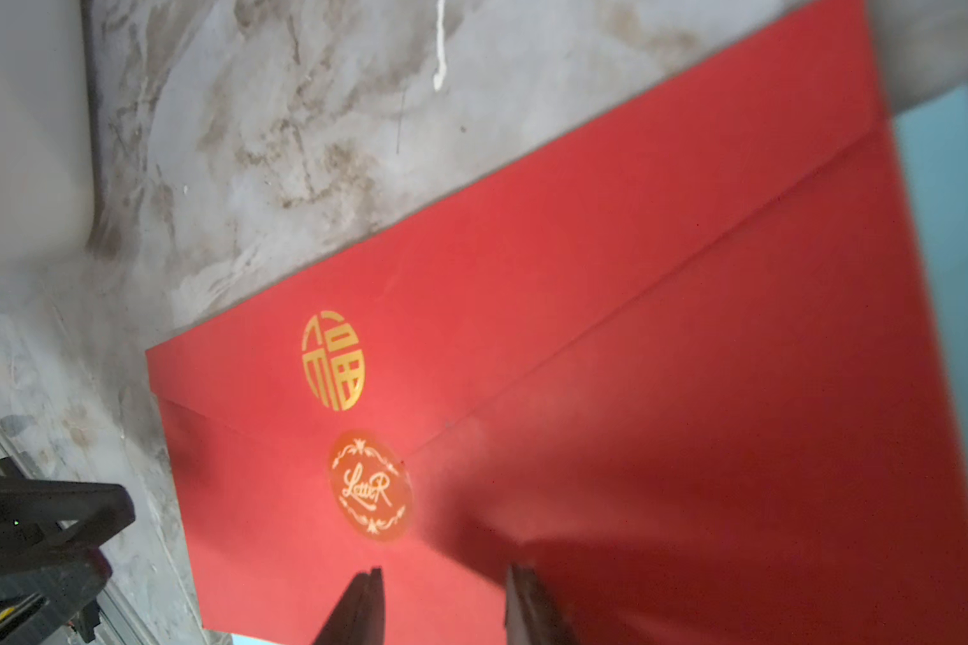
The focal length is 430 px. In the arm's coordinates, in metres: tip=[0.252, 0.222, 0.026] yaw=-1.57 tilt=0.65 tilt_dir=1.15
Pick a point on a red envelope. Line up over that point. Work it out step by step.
Red envelope: at (614, 376)
Spot straight below the gripper: (467, 570)
Gap right in the picture ≈ 0.029 m
Gap up in the picture ≈ 0.049 m
Picture right, in the arm's axes = (cos(yaw), sin(yaw)) = (cos(-1.57), sin(-1.57)) = (0.001, -1.000)
Picture up, in the arm's axes = (-sin(yaw), cos(yaw)) = (1.000, 0.001)
Move = gap right × picture right + gap up × picture up = 0.029 × (0.001, -1.000) + 0.049 × (1.000, 0.001) = (0.049, -0.029) m
Goal = tip + move = (0.252, 0.222) + (0.049, -0.029) = (0.301, 0.193) m
Distance to move = √(0.049² + (-0.029)²) = 0.057 m
Lined up to begin with (within 0.02 m)? 0.057 ≥ 0.02, so no
